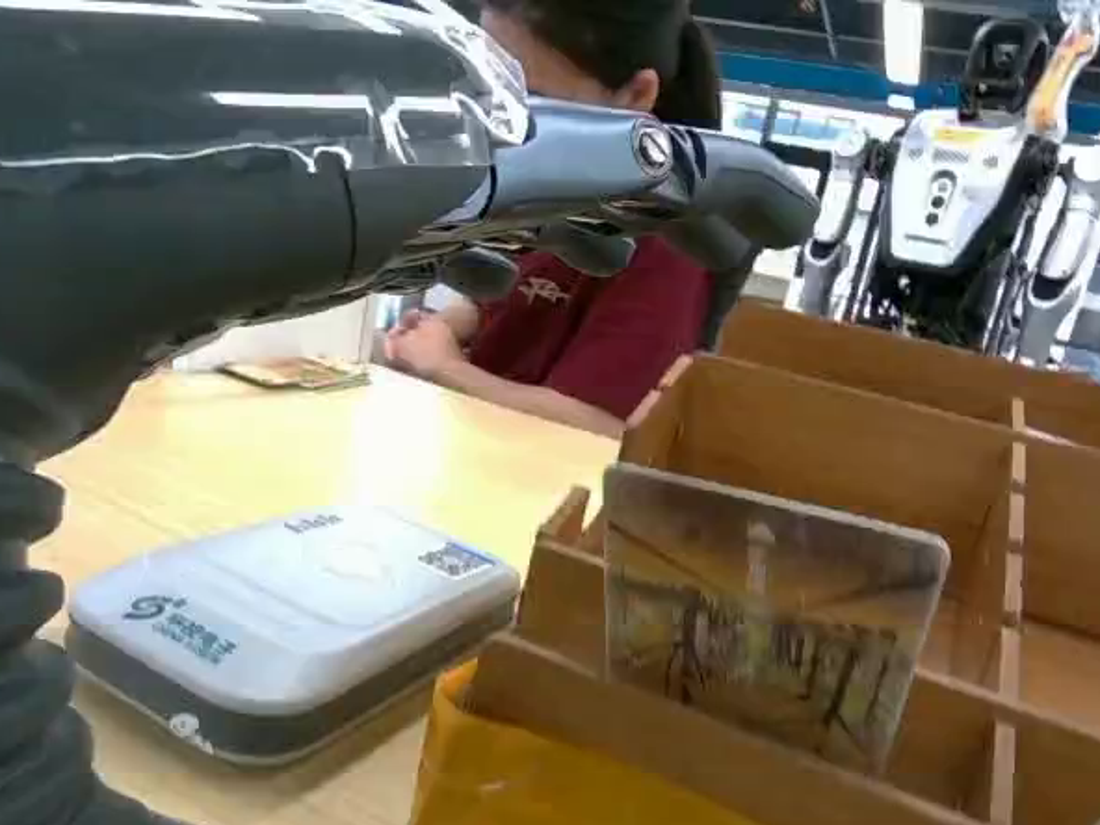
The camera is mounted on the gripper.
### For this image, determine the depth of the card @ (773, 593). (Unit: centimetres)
In this image, the depth of the card @ (773, 593) is roughly 13 centimetres.

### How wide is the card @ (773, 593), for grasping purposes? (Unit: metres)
The width across the card @ (773, 593) works out to 0.05 metres.

